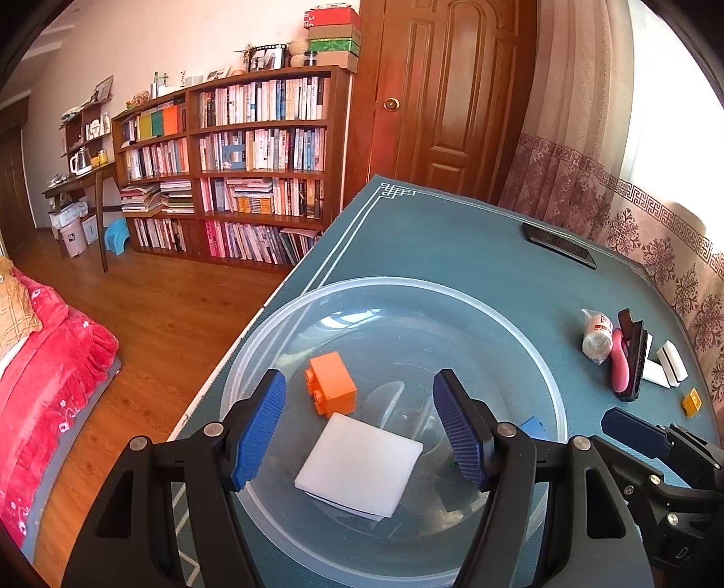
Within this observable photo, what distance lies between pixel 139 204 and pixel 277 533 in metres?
1.992

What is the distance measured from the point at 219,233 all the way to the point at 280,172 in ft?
1.827

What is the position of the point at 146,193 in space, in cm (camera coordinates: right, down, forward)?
(-133.1, -69.0, 128.8)

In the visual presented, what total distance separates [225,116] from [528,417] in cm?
157.8

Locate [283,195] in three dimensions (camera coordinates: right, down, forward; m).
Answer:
(-0.373, -0.538, 1.297)

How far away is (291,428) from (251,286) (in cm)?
134.3

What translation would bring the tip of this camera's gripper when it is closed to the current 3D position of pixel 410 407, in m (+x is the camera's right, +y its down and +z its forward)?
(0.037, 0.039, 0.051)

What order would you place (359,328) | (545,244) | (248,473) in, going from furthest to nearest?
1. (545,244)
2. (359,328)
3. (248,473)

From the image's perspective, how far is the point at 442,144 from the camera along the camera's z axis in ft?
3.735

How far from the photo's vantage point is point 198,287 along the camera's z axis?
1343 mm

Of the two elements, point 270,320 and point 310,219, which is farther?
point 310,219

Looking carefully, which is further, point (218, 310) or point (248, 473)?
point (218, 310)

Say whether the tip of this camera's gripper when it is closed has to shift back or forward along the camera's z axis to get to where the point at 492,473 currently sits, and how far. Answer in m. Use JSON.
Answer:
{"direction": "back", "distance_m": 0.072}

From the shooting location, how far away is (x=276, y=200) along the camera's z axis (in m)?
1.315

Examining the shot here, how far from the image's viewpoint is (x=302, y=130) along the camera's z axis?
3.545 feet

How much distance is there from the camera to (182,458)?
0.061 meters

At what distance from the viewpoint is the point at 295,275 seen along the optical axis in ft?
0.975

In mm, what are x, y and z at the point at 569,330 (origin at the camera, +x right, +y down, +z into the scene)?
(246, 33, 253)

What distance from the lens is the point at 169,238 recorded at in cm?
152.6

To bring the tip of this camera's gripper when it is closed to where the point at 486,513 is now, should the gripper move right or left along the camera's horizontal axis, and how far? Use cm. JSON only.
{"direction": "right", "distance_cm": 3.0}

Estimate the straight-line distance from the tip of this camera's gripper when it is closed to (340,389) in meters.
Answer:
0.030

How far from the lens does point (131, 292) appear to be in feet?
4.132

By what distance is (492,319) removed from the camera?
21.0 centimetres

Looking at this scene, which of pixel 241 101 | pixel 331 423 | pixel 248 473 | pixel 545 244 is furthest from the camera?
pixel 241 101

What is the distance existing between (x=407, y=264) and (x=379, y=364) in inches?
5.97

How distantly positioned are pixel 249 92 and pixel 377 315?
1.367 metres
